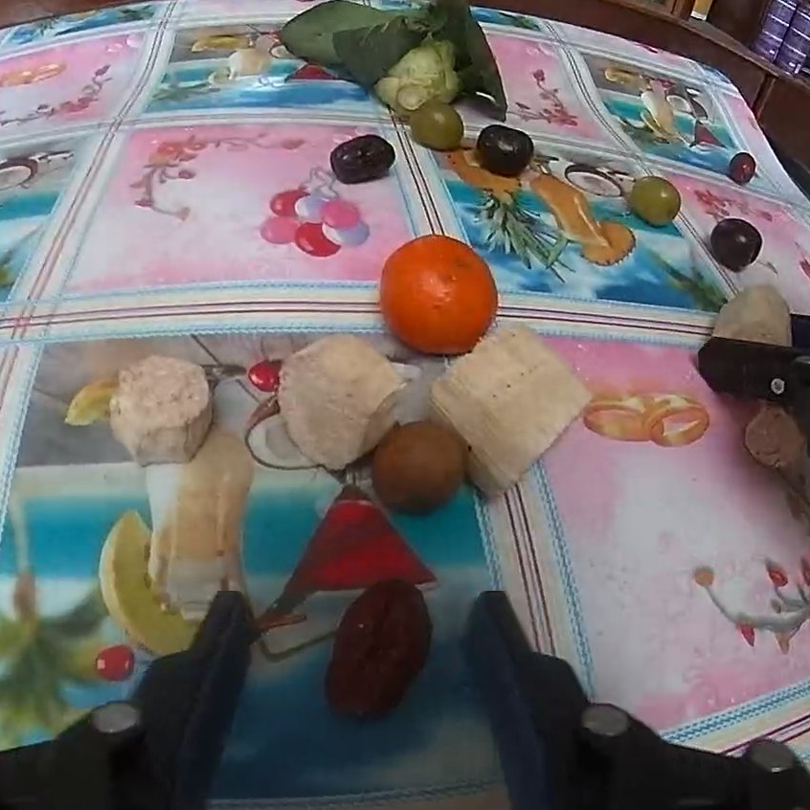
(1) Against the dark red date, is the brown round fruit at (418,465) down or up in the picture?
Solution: up
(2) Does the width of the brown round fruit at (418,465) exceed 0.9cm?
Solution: yes
